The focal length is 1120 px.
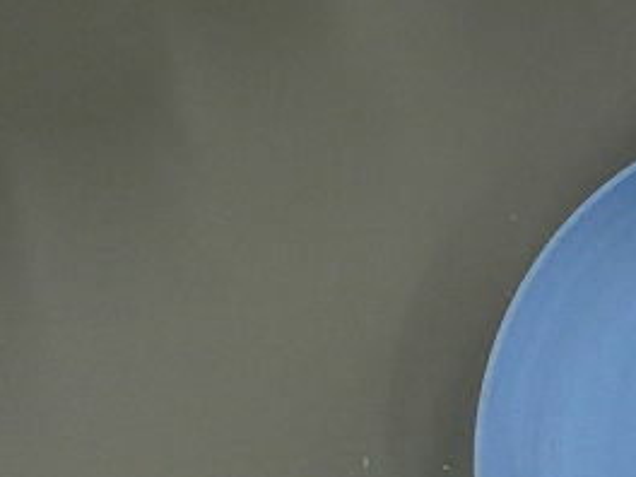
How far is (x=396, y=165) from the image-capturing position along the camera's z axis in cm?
38.2

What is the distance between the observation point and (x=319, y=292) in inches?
15.05

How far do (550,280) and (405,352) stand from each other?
2.20 inches

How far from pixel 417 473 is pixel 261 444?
2.10 inches

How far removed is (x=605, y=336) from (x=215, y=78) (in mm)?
159

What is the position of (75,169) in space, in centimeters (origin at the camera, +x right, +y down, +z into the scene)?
(-8.2, -2.4, 39.5)

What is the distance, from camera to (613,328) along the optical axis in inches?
14.28

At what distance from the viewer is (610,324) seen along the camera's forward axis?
0.36 meters

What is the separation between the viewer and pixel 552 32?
0.38m

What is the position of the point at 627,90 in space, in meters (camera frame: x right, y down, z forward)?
(0.106, -0.051, 0.373)

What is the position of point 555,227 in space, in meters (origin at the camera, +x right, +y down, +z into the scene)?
(0.080, -0.004, 0.374)

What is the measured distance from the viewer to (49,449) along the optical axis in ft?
1.28

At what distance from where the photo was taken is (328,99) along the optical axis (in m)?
0.39

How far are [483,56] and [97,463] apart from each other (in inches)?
7.45

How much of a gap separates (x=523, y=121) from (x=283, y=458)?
0.459 feet

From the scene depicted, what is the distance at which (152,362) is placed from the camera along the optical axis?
1.273 ft

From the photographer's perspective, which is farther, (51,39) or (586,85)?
(51,39)

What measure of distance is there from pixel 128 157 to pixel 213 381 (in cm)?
8.2

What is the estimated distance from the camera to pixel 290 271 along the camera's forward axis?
0.38 metres
